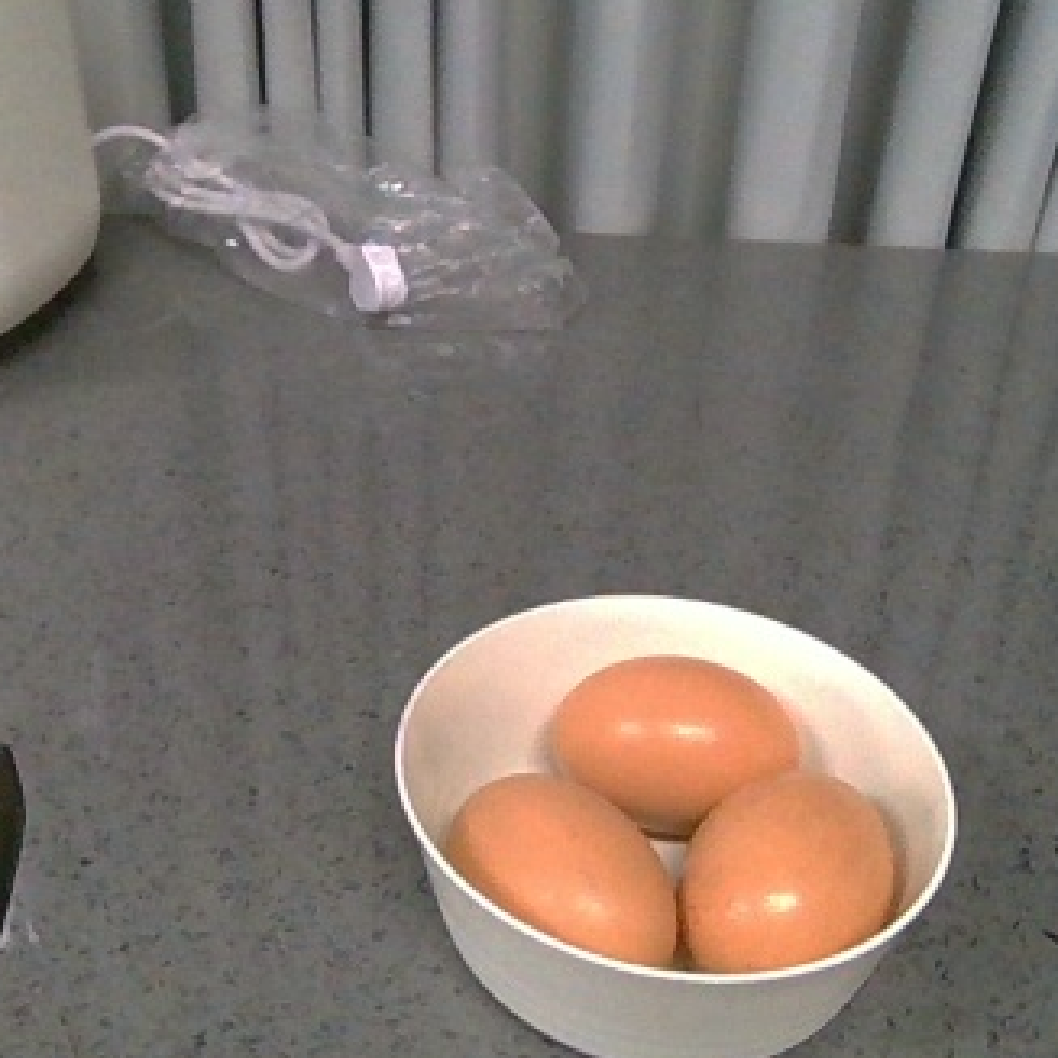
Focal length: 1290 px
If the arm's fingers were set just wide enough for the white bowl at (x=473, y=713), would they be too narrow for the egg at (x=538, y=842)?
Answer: No.
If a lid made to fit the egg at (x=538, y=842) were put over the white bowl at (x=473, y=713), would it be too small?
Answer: Yes.
